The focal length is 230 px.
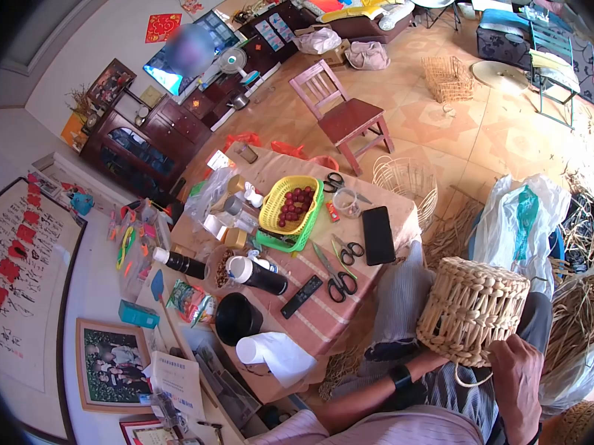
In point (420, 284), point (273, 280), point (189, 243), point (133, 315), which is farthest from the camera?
point (189, 243)

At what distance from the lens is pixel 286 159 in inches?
36.71

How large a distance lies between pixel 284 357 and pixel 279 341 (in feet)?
0.161

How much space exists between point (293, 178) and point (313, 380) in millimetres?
682

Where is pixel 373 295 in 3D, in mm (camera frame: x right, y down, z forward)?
(229, 217, 630)

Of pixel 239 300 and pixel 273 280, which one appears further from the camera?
pixel 239 300

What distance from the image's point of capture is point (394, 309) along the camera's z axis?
0.444m

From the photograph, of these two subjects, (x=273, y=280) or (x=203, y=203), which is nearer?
(x=273, y=280)

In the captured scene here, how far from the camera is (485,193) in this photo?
0.786 meters

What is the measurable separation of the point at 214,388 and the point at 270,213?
68.5 centimetres

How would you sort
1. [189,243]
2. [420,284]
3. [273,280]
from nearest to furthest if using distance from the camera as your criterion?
[420,284]
[273,280]
[189,243]

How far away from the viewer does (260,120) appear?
2.285 meters

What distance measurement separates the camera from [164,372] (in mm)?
554

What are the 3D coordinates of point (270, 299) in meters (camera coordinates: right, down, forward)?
(-0.082, 0.235, 0.667)

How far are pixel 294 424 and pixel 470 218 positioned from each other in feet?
3.294

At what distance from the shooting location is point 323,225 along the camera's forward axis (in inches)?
27.20

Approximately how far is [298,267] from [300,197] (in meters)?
0.236

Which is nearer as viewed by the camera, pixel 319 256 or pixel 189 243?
pixel 319 256

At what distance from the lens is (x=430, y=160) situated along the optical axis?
102.6 centimetres

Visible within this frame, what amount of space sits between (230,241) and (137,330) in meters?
0.790

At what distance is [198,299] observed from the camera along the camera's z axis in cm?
62.8

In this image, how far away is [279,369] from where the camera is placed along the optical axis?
0.493m

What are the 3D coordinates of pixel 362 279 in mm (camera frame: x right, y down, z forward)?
(166, 144, 551)
